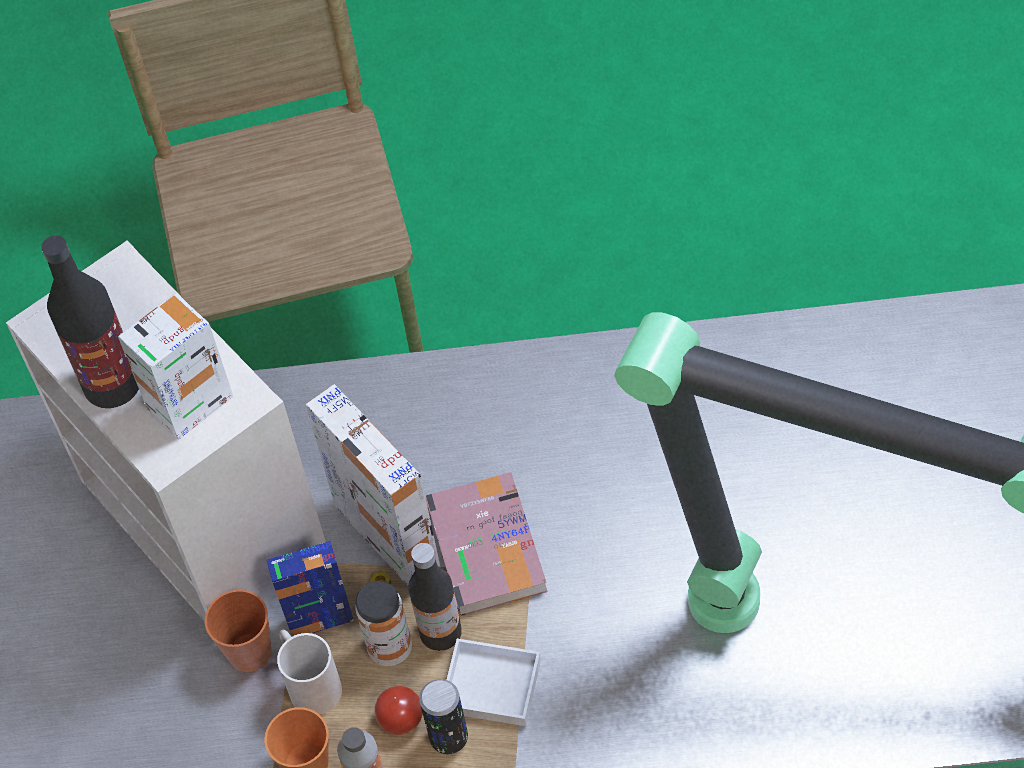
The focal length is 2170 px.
Let me know the depth of the cup at (240,629). Round it. Tell me briefly.
=> Somewhere near 10 feet.
For this image, determine the depth of pixel (515,563). Round it. Tell me briefly.
=> It's 10 feet away.
Work out how far the tray at (494,680) is from the camera's viewpoint. Round it. Tell me briefly.
=> 10 feet.
does the bottle at (433,601) sit closer to the lens than pixel (865,212) does
Return a boolean.
=> true
Compute the norm of the vector from pixel (1006,423) to the cup at (240,629). Round it. Tell me briefly.
=> I get 4 feet.
Checking: how far is pixel (764,431) from my camera right now? Round it. Tell me briefly.
=> 10 feet from the camera.
distance from camera to pixel (825,657)? Round it. Tell me briefly.
=> The depth is 10 feet.
